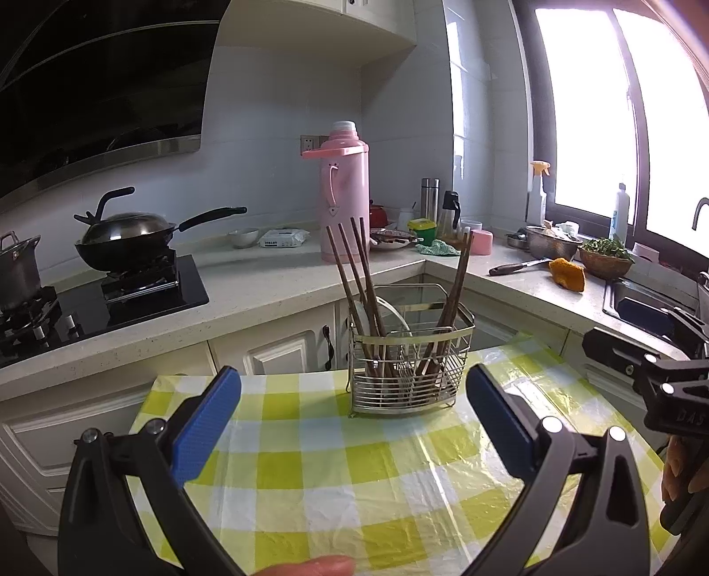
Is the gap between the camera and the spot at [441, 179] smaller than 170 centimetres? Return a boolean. true
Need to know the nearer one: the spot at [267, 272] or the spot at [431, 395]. spot at [431, 395]
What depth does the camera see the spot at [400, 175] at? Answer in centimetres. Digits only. 103.5
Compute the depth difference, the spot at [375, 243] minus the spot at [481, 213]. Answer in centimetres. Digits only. -31.0
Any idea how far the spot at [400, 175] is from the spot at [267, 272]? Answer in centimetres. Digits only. 70.4
